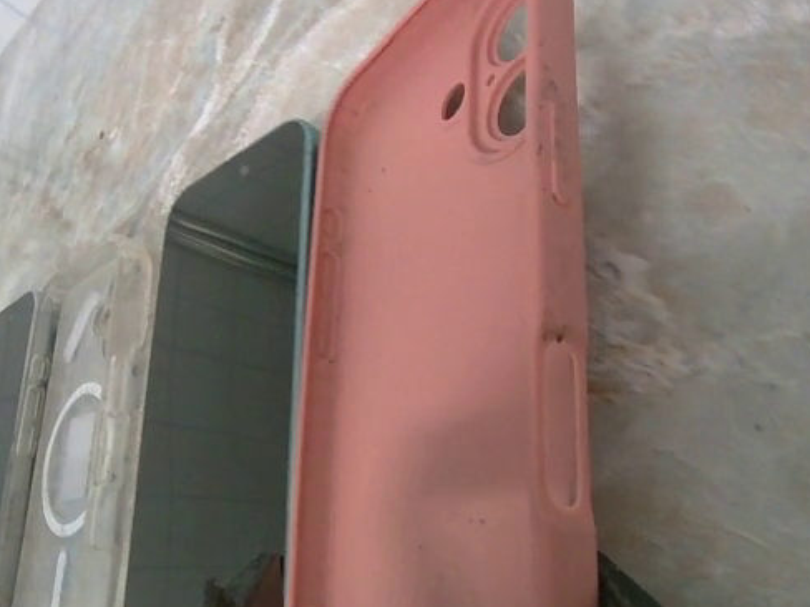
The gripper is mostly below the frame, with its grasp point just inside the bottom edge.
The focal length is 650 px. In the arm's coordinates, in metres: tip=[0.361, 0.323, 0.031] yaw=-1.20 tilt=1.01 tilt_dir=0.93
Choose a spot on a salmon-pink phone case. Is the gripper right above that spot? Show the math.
Salmon-pink phone case: pixel (444, 592)
Spot straight below the gripper: (470, 589)
Error right in the image ≈ -0.006 m
Error up in the image ≈ 0.000 m
Image right, in the arm's axes = (cos(yaw), sin(yaw)) = (cos(-1.20), sin(-1.20)) = (0.362, -0.932)
Image up, in the arm's axes = (-sin(yaw), cos(yaw)) = (0.932, 0.362)
Move = error right × image right + error up × image up = -0.006 × (0.362, -0.932) + 0.000 × (0.932, 0.362) = (-0.002, 0.006) m
Target = tip + move = (0.361, 0.323) + (-0.002, 0.006) = (0.359, 0.329) m
Distance to move = √((-0.002)² + 0.006²) = 0.006 m
Lined up (within 0.02 m)? 0.006 < 0.02, so yes
